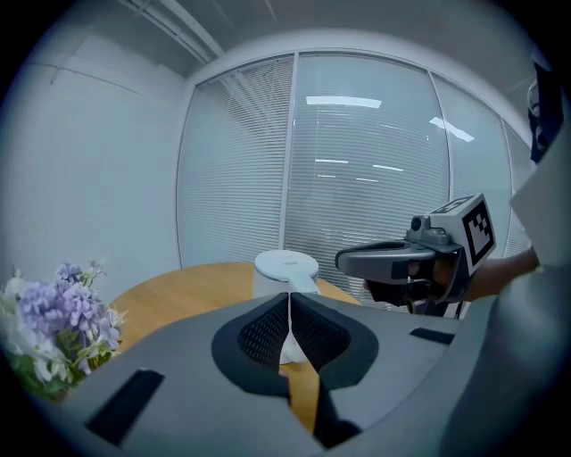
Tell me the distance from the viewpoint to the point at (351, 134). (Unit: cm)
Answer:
67.2 cm
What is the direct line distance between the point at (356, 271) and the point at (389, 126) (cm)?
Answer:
100.6 cm
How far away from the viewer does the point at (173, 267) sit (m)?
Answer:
1.083 m
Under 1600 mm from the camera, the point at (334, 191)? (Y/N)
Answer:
Y
